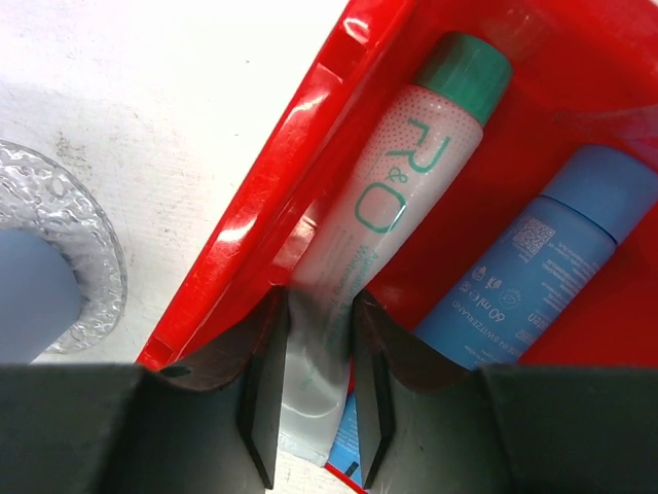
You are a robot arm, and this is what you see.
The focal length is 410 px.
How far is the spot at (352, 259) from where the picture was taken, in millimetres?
The depth is 129 millimetres.

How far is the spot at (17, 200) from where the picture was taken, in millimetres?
The depth is 198 millimetres.

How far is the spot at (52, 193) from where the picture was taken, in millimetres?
The depth is 193 millimetres.

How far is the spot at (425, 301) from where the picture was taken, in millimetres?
The depth is 174 millimetres.

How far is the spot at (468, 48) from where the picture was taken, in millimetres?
The depth is 116 millimetres.

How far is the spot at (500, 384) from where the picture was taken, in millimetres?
The depth is 33 millimetres.

